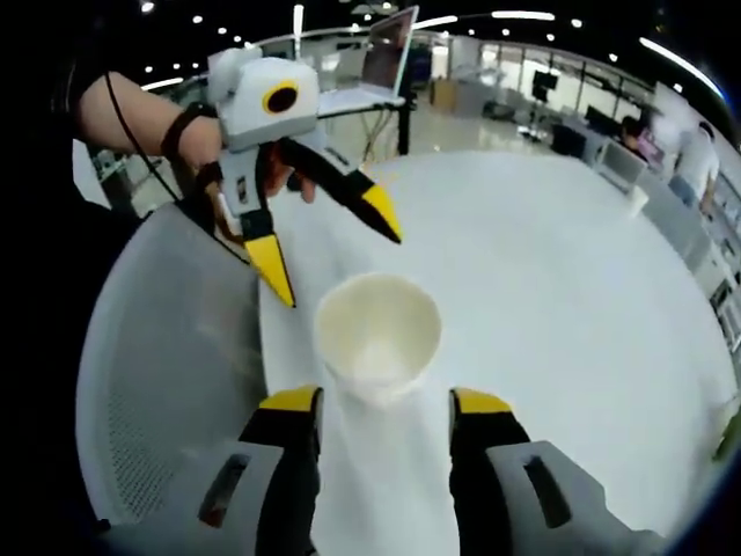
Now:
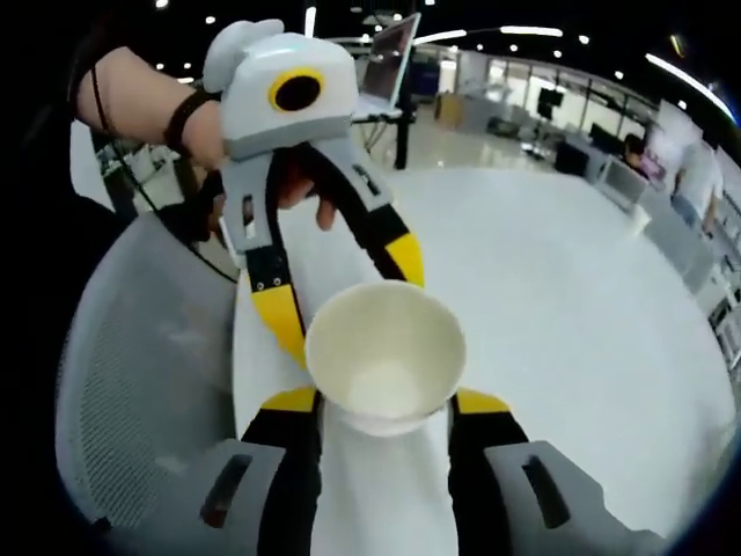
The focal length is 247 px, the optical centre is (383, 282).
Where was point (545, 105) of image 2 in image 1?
[540, 88]
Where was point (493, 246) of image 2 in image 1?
[499, 225]
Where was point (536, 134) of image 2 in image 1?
[532, 117]
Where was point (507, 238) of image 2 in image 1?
[511, 217]
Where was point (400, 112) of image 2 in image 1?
[403, 101]
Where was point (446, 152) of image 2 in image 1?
[442, 136]
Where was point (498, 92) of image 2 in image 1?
[492, 76]
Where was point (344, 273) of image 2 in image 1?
[362, 254]
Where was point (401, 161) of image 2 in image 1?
[403, 147]
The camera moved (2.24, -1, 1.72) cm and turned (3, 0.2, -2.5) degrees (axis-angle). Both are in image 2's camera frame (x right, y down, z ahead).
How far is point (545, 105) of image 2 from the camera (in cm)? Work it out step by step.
Same point in image 1: (540, 88)
Lens distortion: too large to triangulate
Depth by eye: about 280.0 cm
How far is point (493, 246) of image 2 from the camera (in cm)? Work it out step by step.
Same point in image 1: (499, 225)
Lens distortion: too large to triangulate
Depth by eye: about 36.7 cm
